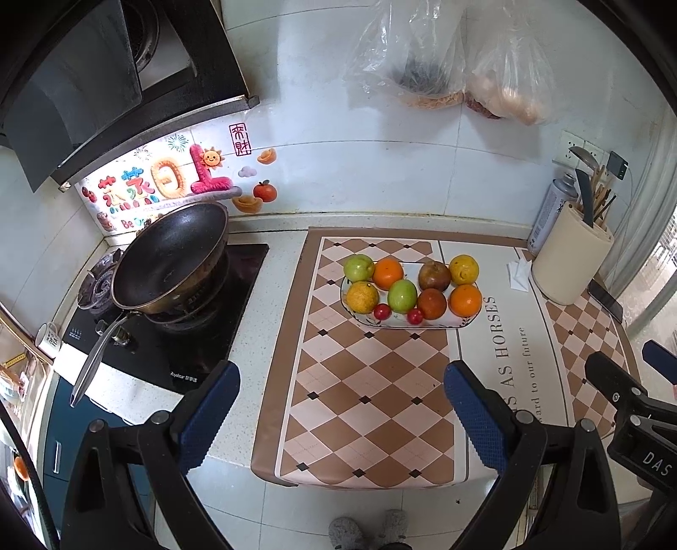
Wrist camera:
the surface at (549, 328) vs the surface at (200, 454) farther - the surface at (549, 328)
the surface at (367, 86) vs the surface at (511, 206) farther - the surface at (511, 206)
the surface at (515, 281) → the surface at (511, 206) length - 21cm
the surface at (515, 281) range from camera - 50cm
the surface at (304, 118) camera range - 45cm
